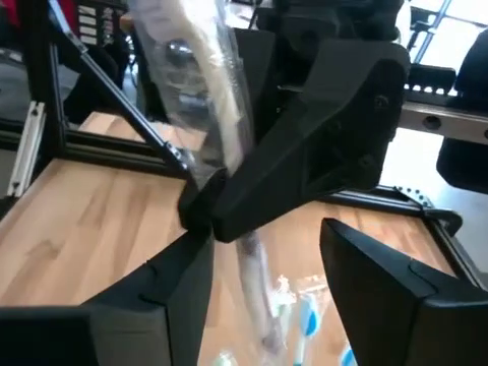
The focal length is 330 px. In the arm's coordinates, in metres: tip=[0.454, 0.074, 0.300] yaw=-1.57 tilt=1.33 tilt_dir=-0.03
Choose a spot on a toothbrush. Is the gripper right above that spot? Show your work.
Toothbrush: pixel (310, 321)
Going straight down, the gripper lands at: (274, 236)
Offset right in the picture ≈ 0.059 m
Offset up in the picture ≈ 0.058 m (measured parallel to the ground, though from here the point appears below the landing spot)
Picture right, in the arm's axes = (cos(yaw), sin(yaw)) = (cos(-1.57), sin(-1.57)) = (0.001, -1.000)
Picture up, in the arm's axes = (-sin(yaw), cos(yaw)) = (1.000, 0.001)
Move = offset right × picture right + offset up × picture up = 0.059 × (0.001, -1.000) + 0.058 × (1.000, 0.001) = (0.058, -0.059) m
Target = tip + move = (0.454, 0.074) + (0.058, -0.059) = (0.512, 0.015) m
Length of the move = √(0.058² + (-0.059)²) = 0.083 m
Lined up (within 0.02 m)? 0.083 ≥ 0.02, so no
